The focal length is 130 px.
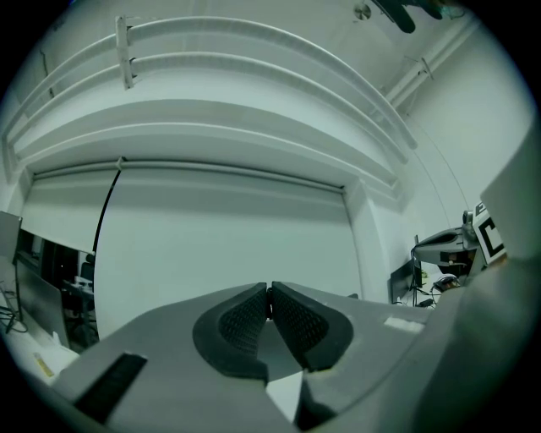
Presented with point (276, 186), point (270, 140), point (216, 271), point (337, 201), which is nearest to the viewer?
point (216, 271)

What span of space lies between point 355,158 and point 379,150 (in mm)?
876

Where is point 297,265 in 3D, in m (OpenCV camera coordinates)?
(0.153, 0.278, 0.695)

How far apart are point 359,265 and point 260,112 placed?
1298 mm

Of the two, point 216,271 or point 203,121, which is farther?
point 203,121

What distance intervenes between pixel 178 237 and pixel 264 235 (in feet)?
1.45

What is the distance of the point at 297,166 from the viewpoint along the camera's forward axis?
2.750ft

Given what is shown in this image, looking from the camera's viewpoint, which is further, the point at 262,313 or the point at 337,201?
the point at 337,201

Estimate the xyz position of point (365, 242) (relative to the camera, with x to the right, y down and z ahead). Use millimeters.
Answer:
(737, 194, 847)

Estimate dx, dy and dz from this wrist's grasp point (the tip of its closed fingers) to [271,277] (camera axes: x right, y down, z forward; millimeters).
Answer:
(0, 261, 516)

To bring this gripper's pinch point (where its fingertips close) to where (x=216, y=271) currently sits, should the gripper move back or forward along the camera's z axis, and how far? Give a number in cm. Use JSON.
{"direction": "forward", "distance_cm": 44.3}

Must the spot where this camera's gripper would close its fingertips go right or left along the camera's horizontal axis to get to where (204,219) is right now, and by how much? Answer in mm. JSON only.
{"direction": "left", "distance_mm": 347}

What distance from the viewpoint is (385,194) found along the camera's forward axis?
1141 mm

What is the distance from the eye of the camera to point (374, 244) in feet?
2.55

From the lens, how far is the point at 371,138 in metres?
1.22

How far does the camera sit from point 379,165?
1.07 metres

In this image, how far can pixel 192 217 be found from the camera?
60.2cm

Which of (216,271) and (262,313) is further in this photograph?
(216,271)

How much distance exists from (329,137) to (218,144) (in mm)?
786

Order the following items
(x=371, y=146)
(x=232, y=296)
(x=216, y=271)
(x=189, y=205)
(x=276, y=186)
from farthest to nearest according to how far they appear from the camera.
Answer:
(x=371, y=146) > (x=276, y=186) > (x=189, y=205) > (x=216, y=271) > (x=232, y=296)

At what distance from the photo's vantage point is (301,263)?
2.325 feet

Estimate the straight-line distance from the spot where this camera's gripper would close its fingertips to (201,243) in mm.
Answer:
583

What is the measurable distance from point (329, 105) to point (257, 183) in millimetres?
685

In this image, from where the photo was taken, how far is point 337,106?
59.6 centimetres

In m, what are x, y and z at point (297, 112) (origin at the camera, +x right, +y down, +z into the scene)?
(0.204, -0.777, 0.774)

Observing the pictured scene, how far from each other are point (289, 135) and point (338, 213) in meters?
0.71

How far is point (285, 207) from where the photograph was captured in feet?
2.67
